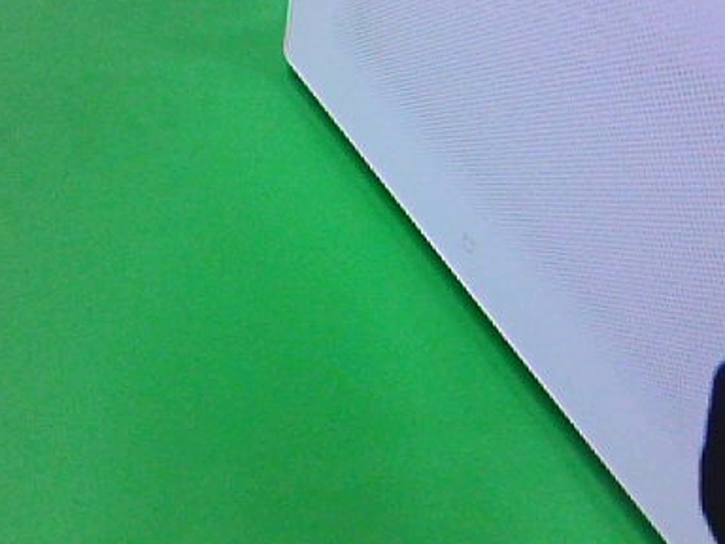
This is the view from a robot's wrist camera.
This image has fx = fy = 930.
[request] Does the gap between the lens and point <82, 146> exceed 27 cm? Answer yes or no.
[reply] Yes.
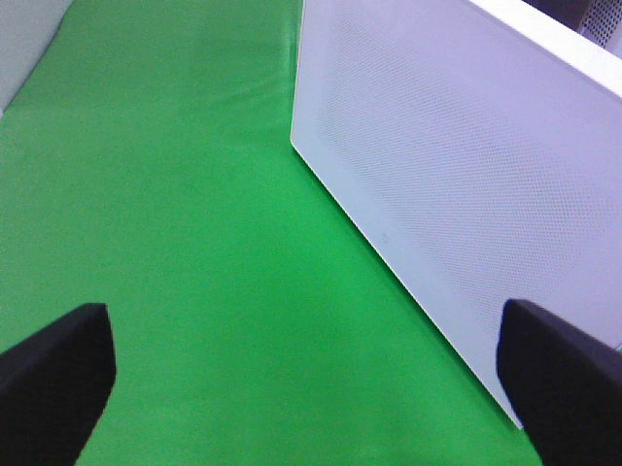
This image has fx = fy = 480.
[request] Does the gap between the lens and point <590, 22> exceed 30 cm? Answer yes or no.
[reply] Yes.
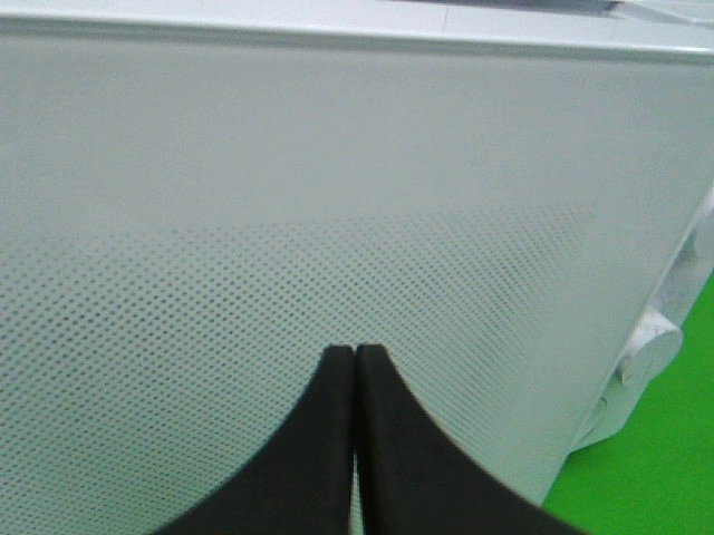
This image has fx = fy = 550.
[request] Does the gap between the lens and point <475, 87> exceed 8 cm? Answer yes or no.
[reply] Yes.
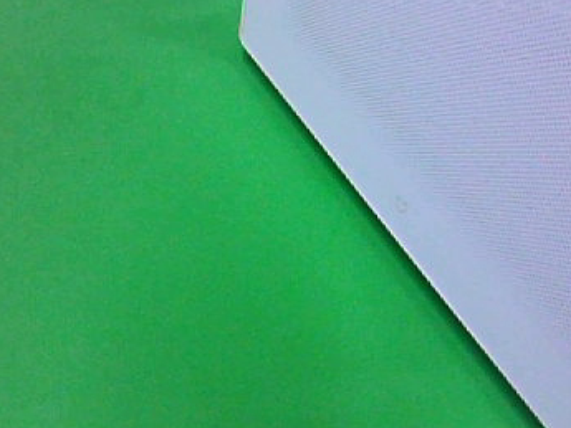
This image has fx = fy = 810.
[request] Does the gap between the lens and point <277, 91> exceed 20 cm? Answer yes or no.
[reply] Yes.
